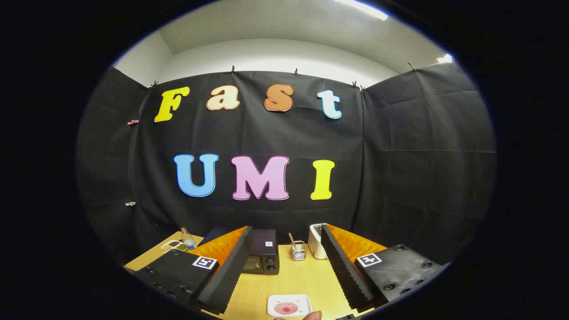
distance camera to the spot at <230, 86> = 0.751 m.
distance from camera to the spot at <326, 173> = 0.813 m.
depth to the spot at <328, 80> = 0.789 m.
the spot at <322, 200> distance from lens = 0.819 m.
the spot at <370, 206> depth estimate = 0.750 m.
